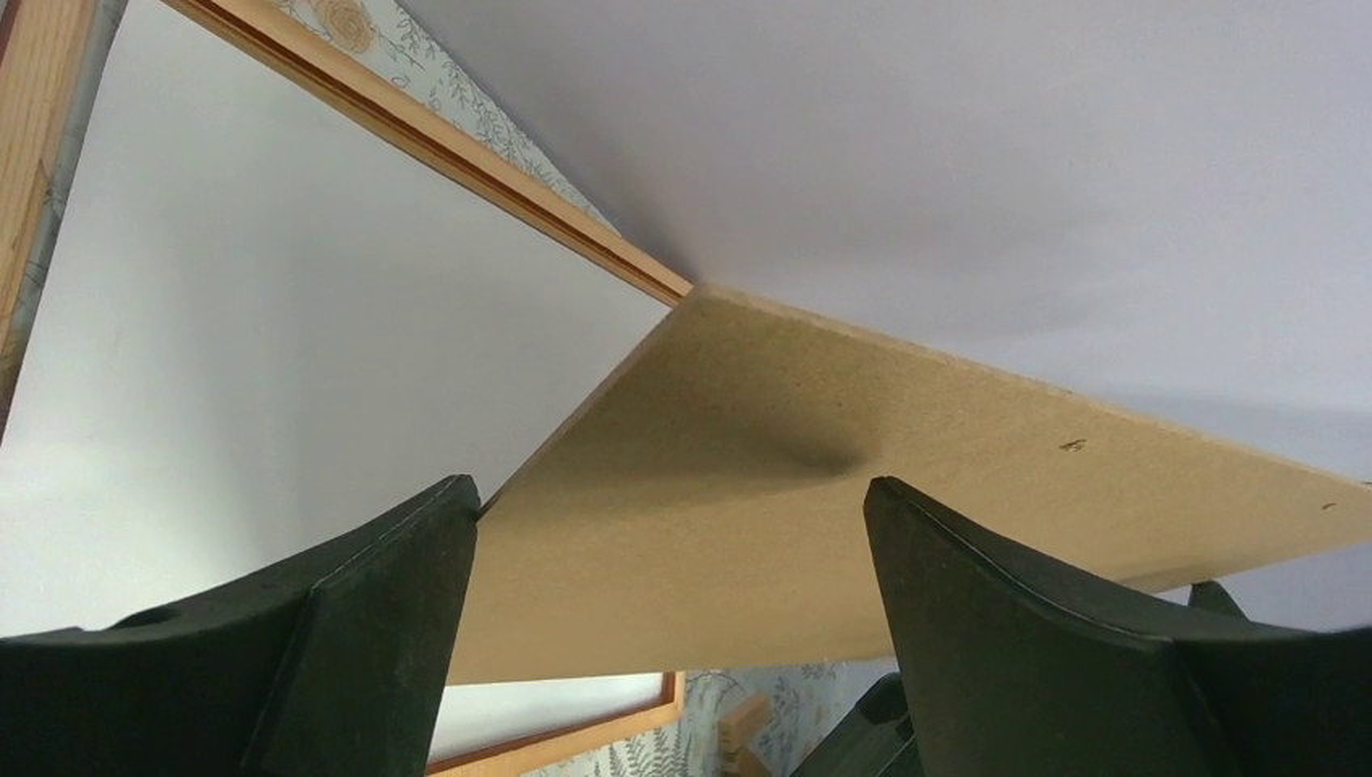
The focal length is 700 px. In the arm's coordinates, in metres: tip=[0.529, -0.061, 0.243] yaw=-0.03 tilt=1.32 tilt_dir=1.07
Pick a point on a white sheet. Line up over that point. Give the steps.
White sheet: pixel (292, 356)
Spot straight below the gripper: (679, 483)
Offset right in the picture ≈ 0.039 m (as if seen from straight overhead; perspective puts the point's pixel left of the landing spot)
Offset up in the picture ≈ 0.061 m
Picture right, in the arm's axes = (cos(yaw), sin(yaw)) = (cos(-0.03), sin(-0.03)) = (1.000, -0.030)
Picture up, in the arm's axes = (-sin(yaw), cos(yaw)) = (0.030, 1.000)
Move = offset right × picture right + offset up × picture up = 0.039 × (1.000, -0.030) + 0.061 × (0.030, 1.000) = (0.041, 0.060) m
New position = tip + move = (0.529, -0.061) + (0.041, 0.060) = (0.570, -0.001) m
Distance to move = √(0.041² + 0.060²) = 0.073 m
Already lined up (within 0.02 m)? 0.073 ≥ 0.02, so no
